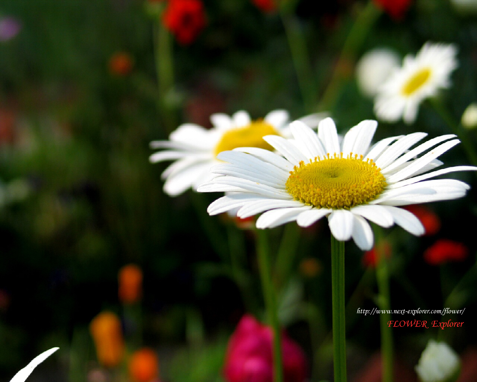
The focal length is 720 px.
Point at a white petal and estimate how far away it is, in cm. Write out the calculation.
Pixel: (248, 187)
Edge pixels: (201, 185), (291, 196)
Apparent span = √((291 - 201)² + (196 - 185)²) = 91 px
Physical span ≈ 2.0 cm
Depth = focal length · physical span / apparent span = 720 · 2.0 / 91 = 15.8 cm
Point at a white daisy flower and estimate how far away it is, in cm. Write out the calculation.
Pixel: (335, 179)
Edge pixels: (197, 188), (476, 167)
Apparent span = √((476 - 197)² + (188 - 167)²) = 280 px
Physical span ≈ 6.2 cm
Depth = focal length · physical span / apparent span = 720 · 6.2 / 280 = 15.9 cm
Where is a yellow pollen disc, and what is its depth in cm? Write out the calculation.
Pixel: (335, 181)
Edge pixels: (285, 184), (385, 179)
Apparent span = √((385 - 285)² + (184 - 179)²) = 100 px
Physical span ≈ 2.2 cm
Depth = focal length · physical span / apparent span = 720 · 2.2 / 100 = 15.8 cm
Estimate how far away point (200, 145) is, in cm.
23.1
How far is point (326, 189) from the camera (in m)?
0.159
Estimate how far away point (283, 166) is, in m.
0.175
